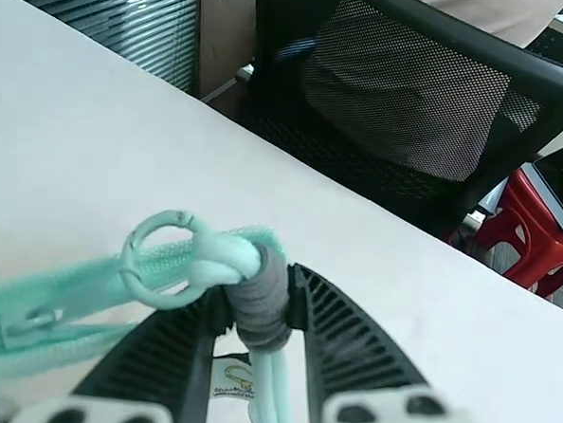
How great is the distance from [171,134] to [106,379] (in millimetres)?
388

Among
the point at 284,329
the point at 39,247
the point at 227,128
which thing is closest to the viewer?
the point at 284,329

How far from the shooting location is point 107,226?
36.1cm

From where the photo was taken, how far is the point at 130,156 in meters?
0.413

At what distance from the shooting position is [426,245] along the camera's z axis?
443 millimetres

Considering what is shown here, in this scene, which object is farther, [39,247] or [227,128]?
[227,128]

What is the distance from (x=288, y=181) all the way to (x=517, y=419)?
0.963ft

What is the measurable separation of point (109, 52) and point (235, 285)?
18.70 inches

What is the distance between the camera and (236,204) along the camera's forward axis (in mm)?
413

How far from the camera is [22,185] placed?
14.31 inches

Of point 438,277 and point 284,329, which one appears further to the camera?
point 438,277

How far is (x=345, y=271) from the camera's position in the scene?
1.301ft

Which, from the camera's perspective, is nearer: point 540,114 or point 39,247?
point 39,247

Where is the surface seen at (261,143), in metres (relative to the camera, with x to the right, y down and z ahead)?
(-0.023, -0.075, 0.474)

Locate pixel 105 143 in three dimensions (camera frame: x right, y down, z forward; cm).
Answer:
(-17.0, -6.5, 41.6)

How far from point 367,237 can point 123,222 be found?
0.757ft

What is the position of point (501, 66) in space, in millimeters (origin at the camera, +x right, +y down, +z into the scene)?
(247, -162, 480)

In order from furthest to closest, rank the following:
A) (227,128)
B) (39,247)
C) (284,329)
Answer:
(227,128) > (39,247) > (284,329)

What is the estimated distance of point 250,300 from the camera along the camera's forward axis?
115 mm

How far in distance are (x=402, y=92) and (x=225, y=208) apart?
0.302 metres

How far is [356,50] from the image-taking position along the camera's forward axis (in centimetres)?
54.3

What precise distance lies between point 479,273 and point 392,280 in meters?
0.102

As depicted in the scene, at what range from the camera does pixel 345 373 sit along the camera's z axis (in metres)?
0.088
